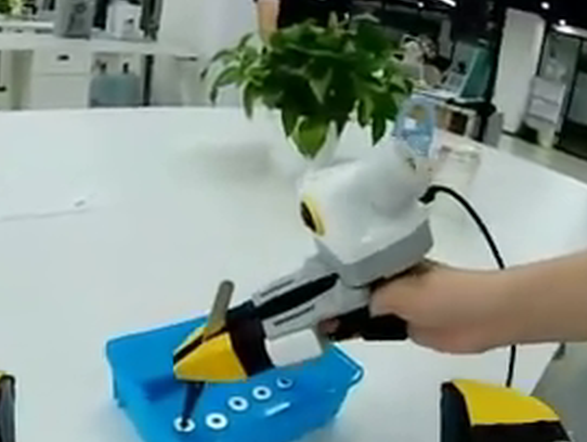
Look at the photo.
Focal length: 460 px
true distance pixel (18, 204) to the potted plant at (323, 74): 21 inches.
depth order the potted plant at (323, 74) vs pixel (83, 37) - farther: Pixel (83, 37).
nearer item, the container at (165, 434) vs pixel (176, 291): The container at (165, 434).
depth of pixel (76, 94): 97 inches.
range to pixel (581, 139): 220 inches.
